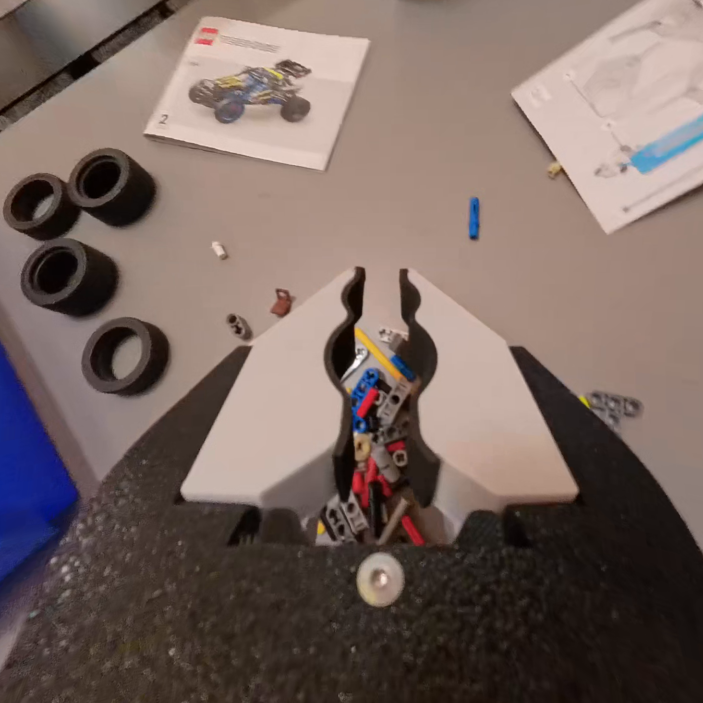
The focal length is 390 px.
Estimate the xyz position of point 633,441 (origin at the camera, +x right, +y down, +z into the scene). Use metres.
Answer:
(0.133, 0.041, 0.176)

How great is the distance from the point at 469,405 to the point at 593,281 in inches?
6.23

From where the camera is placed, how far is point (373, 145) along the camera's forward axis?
0.23 meters

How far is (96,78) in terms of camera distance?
288 millimetres

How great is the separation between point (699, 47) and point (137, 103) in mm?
352

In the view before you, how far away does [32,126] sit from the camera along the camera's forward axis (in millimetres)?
292

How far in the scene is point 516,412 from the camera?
0.08m

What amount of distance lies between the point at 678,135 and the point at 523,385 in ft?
0.66

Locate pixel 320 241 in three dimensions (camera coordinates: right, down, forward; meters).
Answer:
(-0.017, -0.067, 0.228)

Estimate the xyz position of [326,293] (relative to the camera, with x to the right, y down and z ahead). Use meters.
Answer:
(-0.007, -0.019, 0.117)

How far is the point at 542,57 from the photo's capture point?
216mm

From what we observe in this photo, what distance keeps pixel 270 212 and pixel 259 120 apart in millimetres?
69

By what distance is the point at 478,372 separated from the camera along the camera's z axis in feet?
0.29

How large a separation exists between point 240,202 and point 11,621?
25.0 centimetres

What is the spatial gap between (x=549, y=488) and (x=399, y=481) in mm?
132

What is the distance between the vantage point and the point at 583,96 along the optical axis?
193 mm

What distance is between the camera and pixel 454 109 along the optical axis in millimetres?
223

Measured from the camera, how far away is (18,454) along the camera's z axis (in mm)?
212
